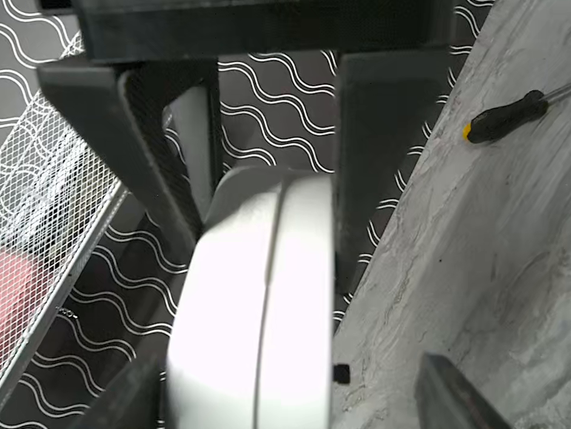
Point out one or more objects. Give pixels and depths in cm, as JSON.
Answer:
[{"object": "black-and-yellow screwdriver", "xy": [506, 113], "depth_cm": 37.6}, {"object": "disc", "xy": [255, 339], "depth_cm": 9.7}]

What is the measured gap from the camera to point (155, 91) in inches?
3.94

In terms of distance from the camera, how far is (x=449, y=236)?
40.7 centimetres

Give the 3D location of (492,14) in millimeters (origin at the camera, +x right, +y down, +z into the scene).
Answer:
(299, -271, 549)

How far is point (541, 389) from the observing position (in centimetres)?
25.7

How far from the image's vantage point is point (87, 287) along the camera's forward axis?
53.8cm

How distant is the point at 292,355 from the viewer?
0.313 ft

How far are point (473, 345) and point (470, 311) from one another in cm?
2.7

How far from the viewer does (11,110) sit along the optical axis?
0.513m

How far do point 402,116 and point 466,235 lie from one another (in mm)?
331

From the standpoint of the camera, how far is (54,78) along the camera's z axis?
0.290ft

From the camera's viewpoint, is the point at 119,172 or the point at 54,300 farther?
the point at 54,300

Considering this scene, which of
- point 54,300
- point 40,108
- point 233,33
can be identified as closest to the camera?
point 233,33

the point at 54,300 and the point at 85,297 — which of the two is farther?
the point at 85,297

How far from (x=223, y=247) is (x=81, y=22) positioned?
59 mm

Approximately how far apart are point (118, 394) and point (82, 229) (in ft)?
1.137

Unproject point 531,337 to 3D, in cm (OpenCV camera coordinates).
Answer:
(16.1, 7.2, 27.7)

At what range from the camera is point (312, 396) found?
93 millimetres
